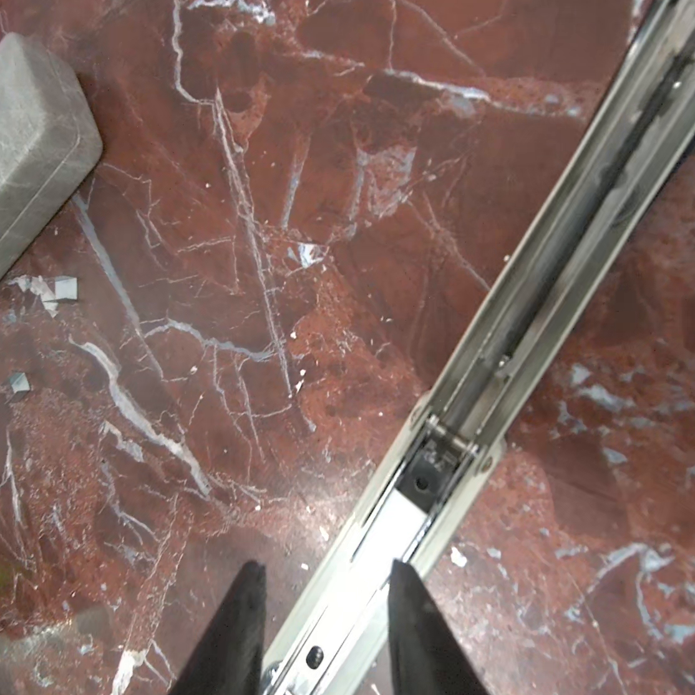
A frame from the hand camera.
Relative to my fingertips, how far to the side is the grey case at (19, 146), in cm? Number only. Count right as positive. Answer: -15.1
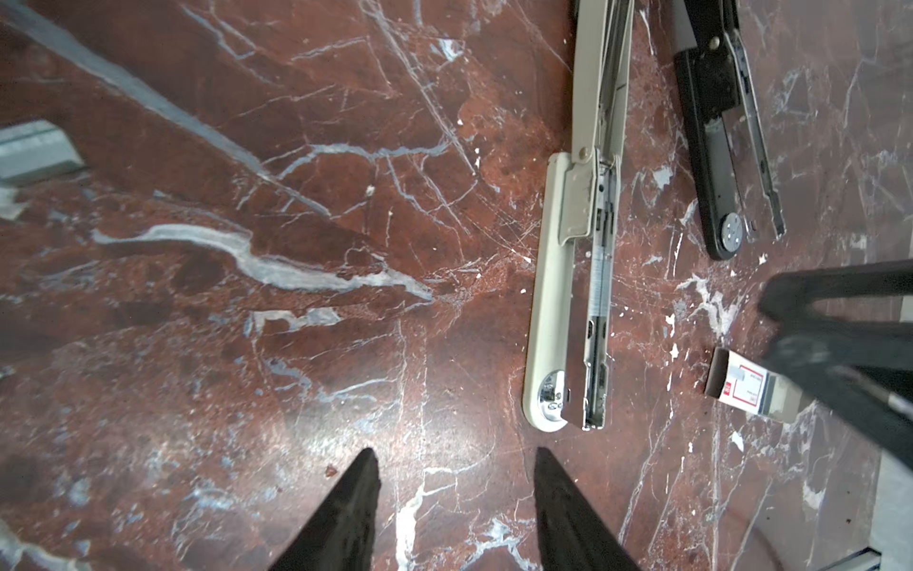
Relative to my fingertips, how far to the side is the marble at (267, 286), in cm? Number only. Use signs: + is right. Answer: -7.6
